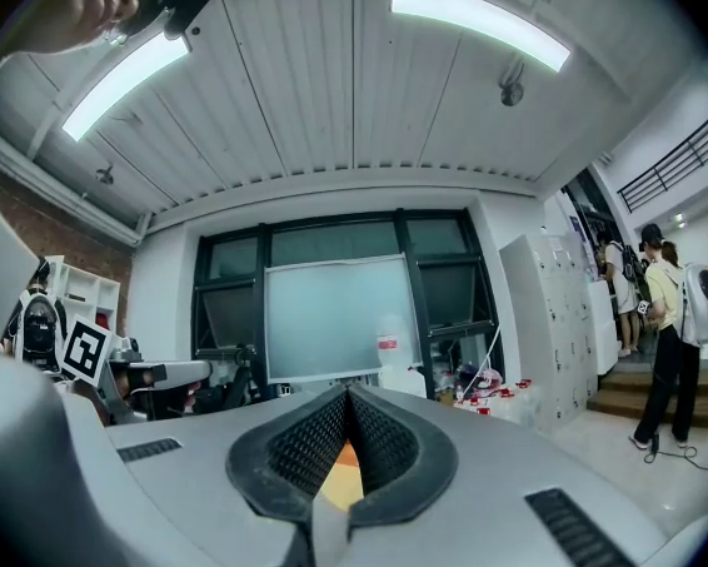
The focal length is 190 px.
depth of the spot at pixel (374,260) ... 2.1 metres
less depth (the spot at pixel (522,368) vs the spot at pixel (479,178)) ... The spot at pixel (522,368)
the spot at pixel (520,313) depth value ... 1.5 metres
the spot at pixel (399,159) depth value ... 1.8 metres
viewer distance to the spot at pixel (219,219) ... 1.8 metres
